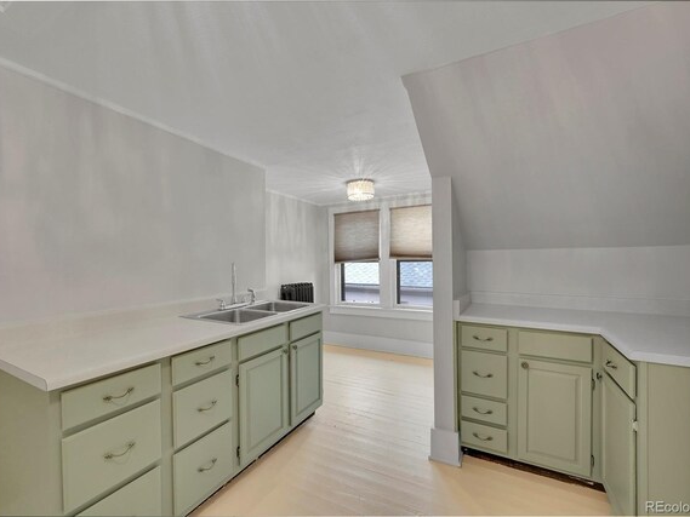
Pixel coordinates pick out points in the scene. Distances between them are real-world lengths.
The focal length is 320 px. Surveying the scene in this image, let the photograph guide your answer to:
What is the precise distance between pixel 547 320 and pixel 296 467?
1849 mm

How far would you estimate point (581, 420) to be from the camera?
6.30 feet

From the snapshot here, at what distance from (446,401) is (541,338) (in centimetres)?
73

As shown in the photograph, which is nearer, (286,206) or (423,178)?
(423,178)

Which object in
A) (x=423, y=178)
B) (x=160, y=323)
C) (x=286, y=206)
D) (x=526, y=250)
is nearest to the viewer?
(x=160, y=323)

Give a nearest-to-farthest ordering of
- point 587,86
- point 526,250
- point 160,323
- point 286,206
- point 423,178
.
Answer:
point 587,86
point 160,323
point 526,250
point 423,178
point 286,206

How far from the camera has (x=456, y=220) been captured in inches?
95.0

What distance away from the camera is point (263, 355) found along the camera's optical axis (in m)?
2.13

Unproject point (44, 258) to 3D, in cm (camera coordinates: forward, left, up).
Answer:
(162, 155, 0)

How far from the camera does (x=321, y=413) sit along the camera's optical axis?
2.80 m

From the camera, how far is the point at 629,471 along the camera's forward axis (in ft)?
4.94

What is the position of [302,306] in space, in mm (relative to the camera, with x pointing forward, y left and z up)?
(2733, 362, -410)

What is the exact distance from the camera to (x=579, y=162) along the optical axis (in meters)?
1.92

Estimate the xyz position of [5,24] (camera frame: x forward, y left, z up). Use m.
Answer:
(1.29, 1.39, 0.96)

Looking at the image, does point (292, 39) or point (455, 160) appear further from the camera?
point (455, 160)

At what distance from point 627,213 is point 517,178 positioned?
2.39 ft

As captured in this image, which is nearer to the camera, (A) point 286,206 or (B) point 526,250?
(B) point 526,250

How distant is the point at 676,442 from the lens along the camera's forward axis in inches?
55.3

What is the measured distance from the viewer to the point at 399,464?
2.12 meters

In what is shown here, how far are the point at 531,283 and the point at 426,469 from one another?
1.60 m

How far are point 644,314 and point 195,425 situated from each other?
2.93 meters

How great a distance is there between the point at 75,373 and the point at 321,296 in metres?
3.96

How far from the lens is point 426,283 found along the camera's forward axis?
4.59m
